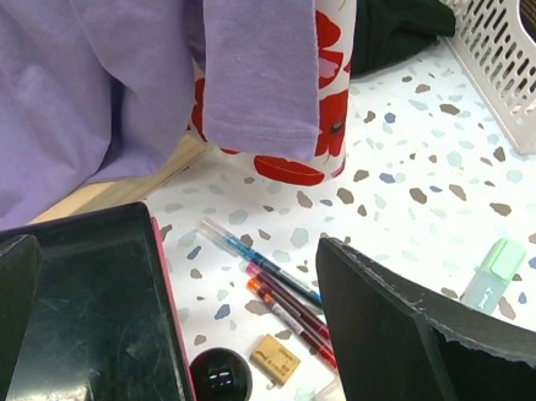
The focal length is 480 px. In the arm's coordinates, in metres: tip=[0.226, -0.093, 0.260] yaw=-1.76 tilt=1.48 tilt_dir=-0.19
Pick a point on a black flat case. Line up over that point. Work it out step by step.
Black flat case: pixel (86, 336)
Where the gripper would land: (184, 322)
Gap right in the picture ~ -0.039 m
Gap up in the picture ~ -0.007 m
Picture right, in the arm's axes = (cos(yaw), sin(yaw)) = (cos(-1.76), sin(-1.76)) = (-0.188, -0.982)
Picture up, in the arm's axes = (-sin(yaw), cos(yaw)) = (0.982, -0.188)
Move = gap right * picture right + gap up * picture up = -0.039 * (-0.188, -0.982) + (-0.007) * (0.982, -0.188) = (0.000, 0.040) m
New position = tip + move = (0.226, -0.093) + (0.000, 0.040) = (0.226, -0.053) m
Length of the move = sqrt(0.000**2 + 0.040**2) = 0.040 m
Lined up before moving (within 0.02 m)? 0.040 >= 0.02, so no
